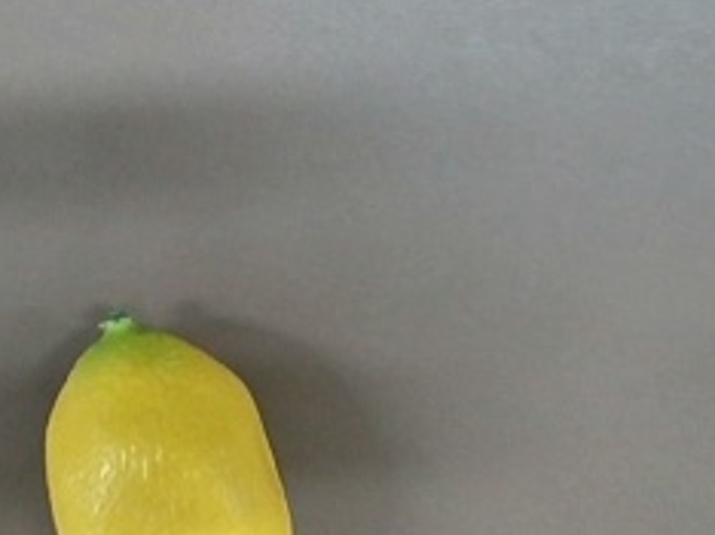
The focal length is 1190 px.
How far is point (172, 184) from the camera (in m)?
0.340
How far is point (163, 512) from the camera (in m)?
0.297
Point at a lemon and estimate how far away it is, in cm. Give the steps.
Location: (169, 484)
Opposite edges: (53, 520), (273, 447)
Size in pixels = √((273 - 53)² + (520 - 447)²) = 232 px
Actual size ≈ 6.0 cm
Depth = focal length · actual size / size in pixels = 1190 · 6.0 / 232 = 30.8 cm
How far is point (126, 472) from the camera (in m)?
0.298
